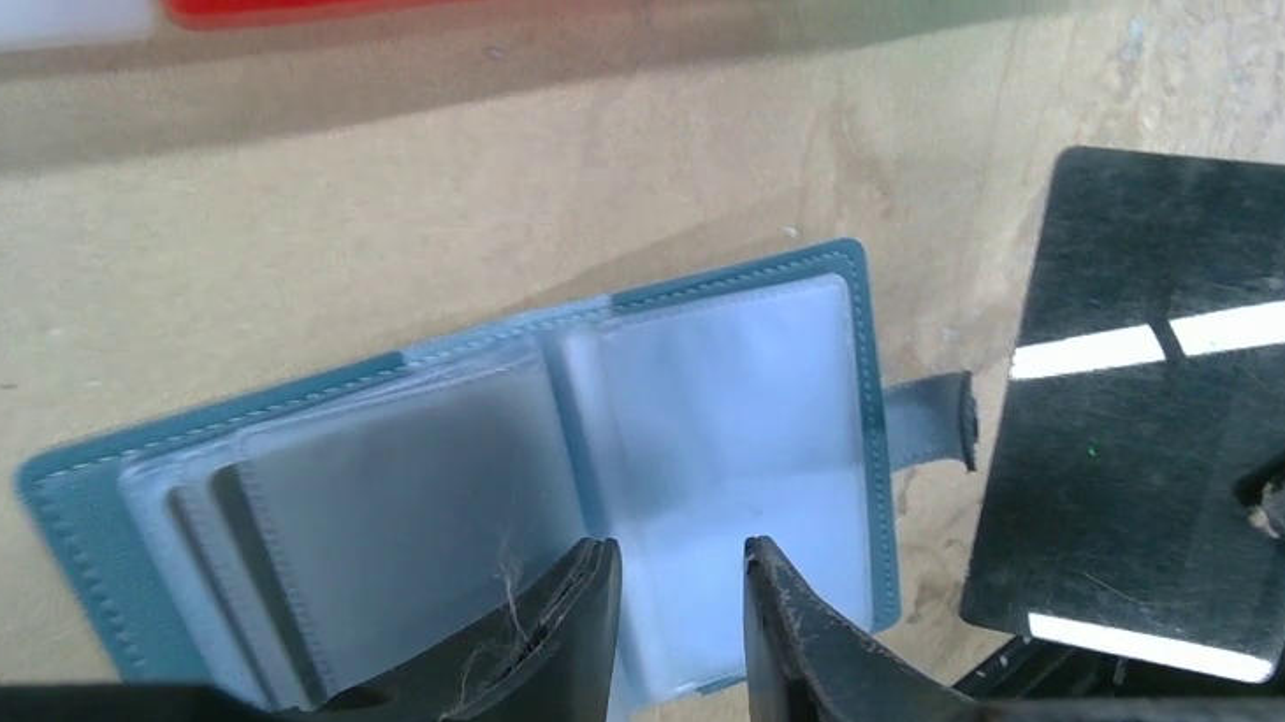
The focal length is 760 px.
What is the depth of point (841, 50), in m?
0.183
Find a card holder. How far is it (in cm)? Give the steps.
Location: (289, 529)
Endpoints: (96, 623), (972, 419)
Size in pixels = √((972 − 96)² + (623 − 419)²) = 899 px
Real size ≈ 16.7 cm
Distance from the camera = focal length × real size / size in pixels = 760 × 16.7 / 899 = 14.1 cm
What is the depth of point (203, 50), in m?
0.114
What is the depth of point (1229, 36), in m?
0.286
